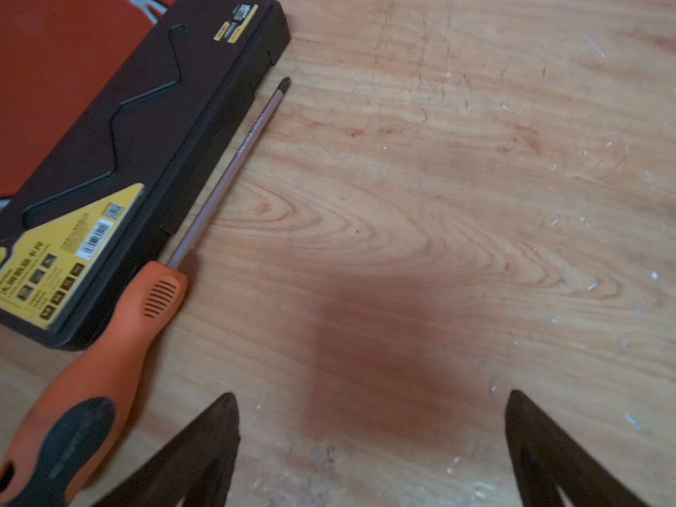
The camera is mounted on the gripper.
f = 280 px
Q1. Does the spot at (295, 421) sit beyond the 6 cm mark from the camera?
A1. Yep.

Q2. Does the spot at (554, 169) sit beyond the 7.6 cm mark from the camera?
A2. Yep.

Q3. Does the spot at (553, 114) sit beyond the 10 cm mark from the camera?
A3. Yep.

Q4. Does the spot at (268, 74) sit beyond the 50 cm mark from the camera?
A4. Nope.

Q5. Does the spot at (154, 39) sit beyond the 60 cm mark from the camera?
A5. Nope.

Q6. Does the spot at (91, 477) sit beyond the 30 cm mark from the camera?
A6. Nope.

